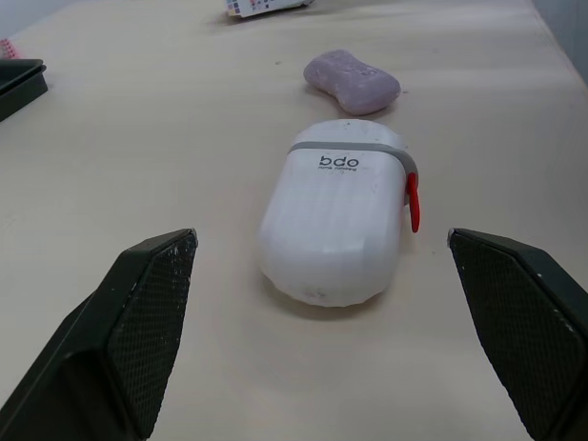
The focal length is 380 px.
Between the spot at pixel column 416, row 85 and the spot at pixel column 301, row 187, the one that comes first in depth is the spot at pixel column 301, row 187.
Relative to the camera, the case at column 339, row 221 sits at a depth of 15 centimetres.
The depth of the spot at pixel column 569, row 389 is 6 centimetres.
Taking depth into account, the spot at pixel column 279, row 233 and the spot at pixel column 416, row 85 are 20 centimetres apart.
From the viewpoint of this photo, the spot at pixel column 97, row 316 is 6 centimetres away.
